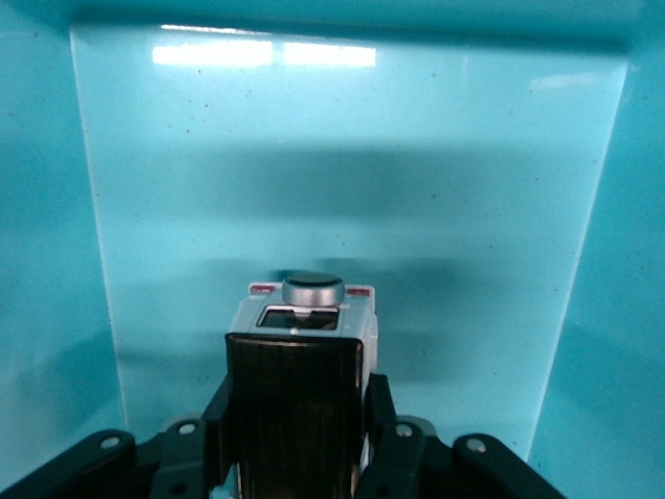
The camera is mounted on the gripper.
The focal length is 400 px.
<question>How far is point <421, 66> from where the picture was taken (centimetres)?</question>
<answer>15.7 cm.</answer>
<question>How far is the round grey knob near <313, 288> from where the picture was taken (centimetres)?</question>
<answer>13.8 cm.</answer>
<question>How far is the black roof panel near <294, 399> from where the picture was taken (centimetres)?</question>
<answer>12.8 cm.</answer>
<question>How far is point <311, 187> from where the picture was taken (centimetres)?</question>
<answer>17.1 cm.</answer>
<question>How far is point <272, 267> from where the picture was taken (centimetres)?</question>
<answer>18.2 cm.</answer>
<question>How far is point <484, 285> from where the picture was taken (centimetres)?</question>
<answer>18.9 cm.</answer>
